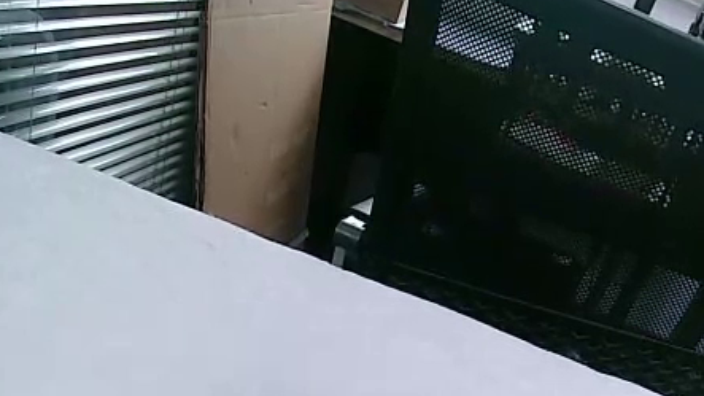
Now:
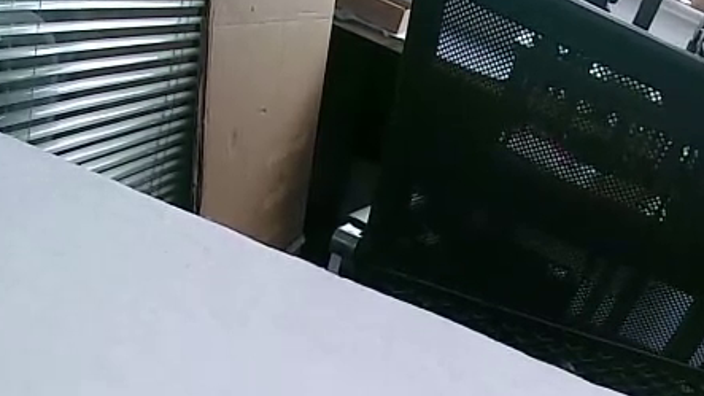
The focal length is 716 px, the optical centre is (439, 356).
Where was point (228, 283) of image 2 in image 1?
[230, 279]
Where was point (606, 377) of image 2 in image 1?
[612, 365]
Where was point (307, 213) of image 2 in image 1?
[310, 207]
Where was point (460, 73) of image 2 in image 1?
[460, 62]
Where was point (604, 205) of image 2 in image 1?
[608, 192]
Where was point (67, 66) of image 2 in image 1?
[66, 63]
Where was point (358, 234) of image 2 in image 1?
[361, 226]
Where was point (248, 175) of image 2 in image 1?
[250, 170]
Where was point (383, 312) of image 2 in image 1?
[387, 304]
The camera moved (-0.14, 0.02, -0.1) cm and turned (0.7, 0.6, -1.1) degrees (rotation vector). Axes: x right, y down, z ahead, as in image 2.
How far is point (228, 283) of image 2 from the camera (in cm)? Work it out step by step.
Same point in image 1: (230, 279)
Lens distortion: small
Corrected for the turn = (230, 279) rotated by (-0.7, -0.6, 1.1) degrees = (224, 284)
Disparity in x = 224 - 228 = -4 px, too small to triangulate
Estimated depth ≈ 36.7 cm
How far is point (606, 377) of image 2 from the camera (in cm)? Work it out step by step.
Same point in image 1: (612, 365)
Lens distortion: small
Corrected for the turn = (612, 365) rotated by (-0.7, -0.6, 1.1) degrees = (604, 377)
Disparity in x = 604 - 606 = -2 px, too small to triangulate
Estimated depth ≈ 69.4 cm
